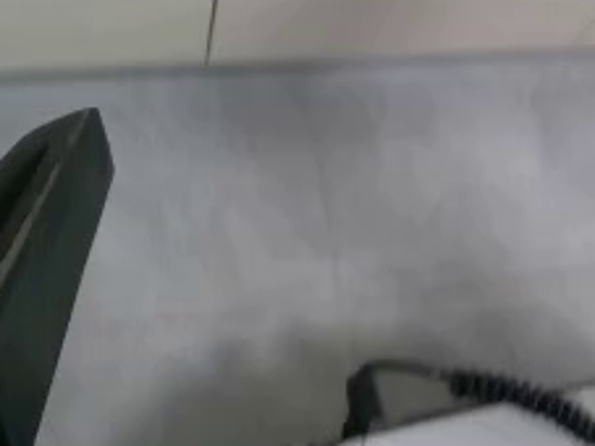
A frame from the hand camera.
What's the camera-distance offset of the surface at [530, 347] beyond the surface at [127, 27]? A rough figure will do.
My estimate is 158 millimetres.
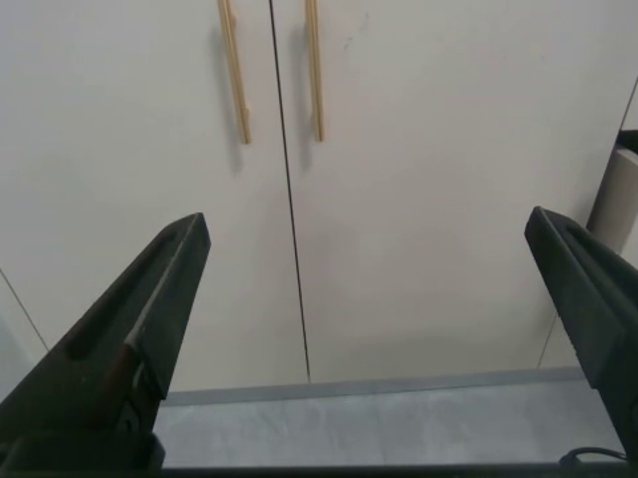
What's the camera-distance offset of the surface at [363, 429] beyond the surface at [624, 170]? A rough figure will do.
My estimate is 245 millimetres.
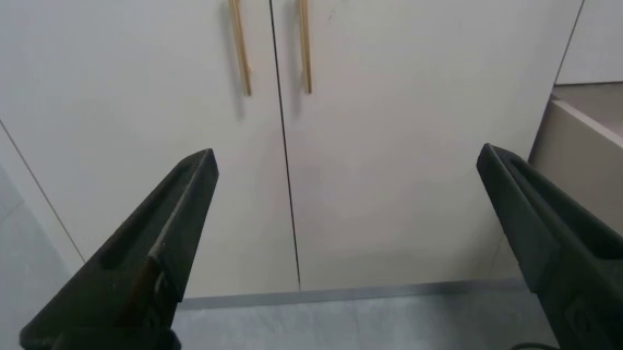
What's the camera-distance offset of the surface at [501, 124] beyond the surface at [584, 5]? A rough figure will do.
My estimate is 91 millimetres.
